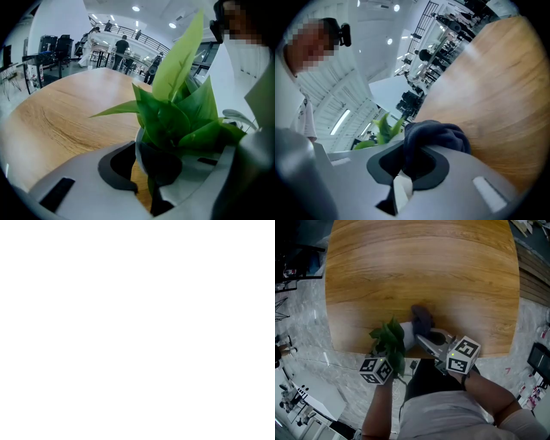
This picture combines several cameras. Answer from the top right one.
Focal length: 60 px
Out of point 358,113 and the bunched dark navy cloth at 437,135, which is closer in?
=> The bunched dark navy cloth at 437,135
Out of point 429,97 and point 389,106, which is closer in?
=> Point 429,97
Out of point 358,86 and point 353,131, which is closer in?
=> Point 358,86
